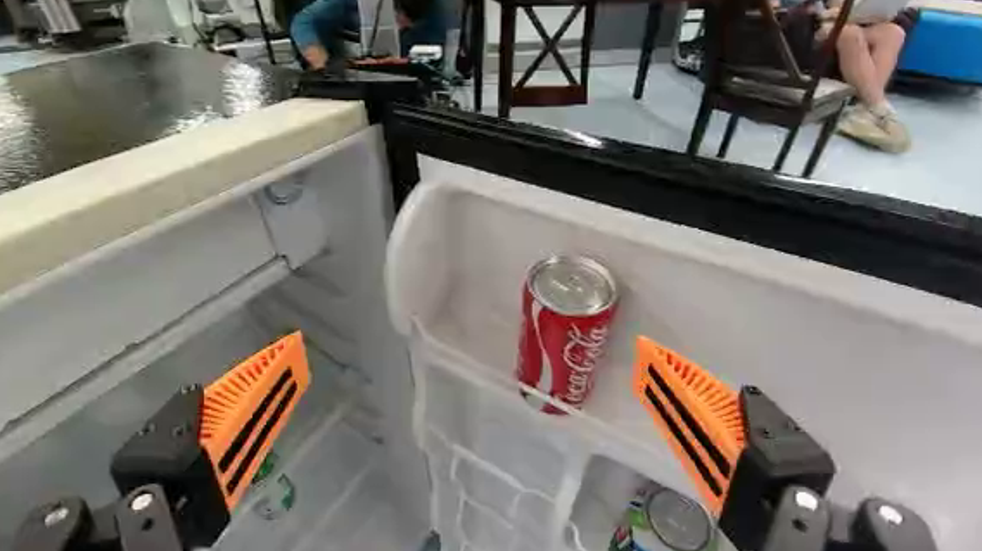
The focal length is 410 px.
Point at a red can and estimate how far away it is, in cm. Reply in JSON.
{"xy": [567, 330], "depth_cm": 23.7}
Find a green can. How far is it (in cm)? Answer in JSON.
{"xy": [663, 541], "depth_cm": 30.3}
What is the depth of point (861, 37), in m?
2.134
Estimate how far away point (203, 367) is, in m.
0.626
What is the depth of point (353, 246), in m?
0.406
